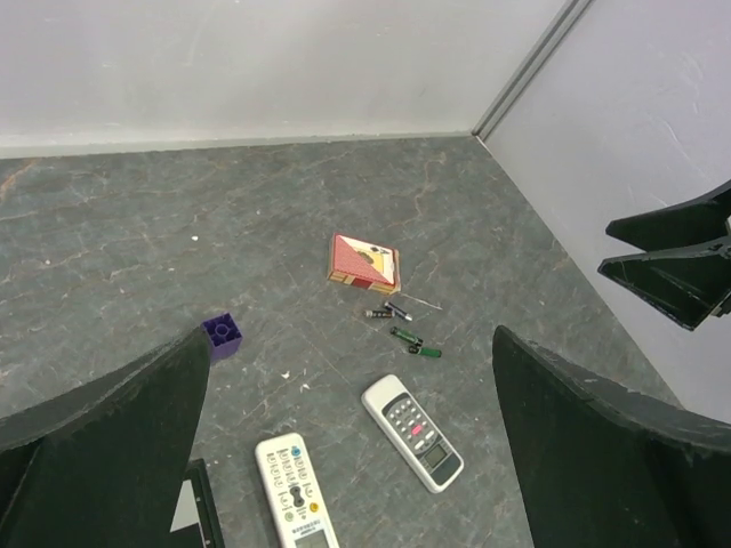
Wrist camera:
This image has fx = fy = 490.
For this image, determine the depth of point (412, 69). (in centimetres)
80.2 cm
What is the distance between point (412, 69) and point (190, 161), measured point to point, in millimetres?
388 mm
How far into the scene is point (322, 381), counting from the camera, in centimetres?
55.7 cm
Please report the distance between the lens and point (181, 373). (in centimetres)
12.2 cm
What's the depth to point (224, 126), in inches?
27.9 in
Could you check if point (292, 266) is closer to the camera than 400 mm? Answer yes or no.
no
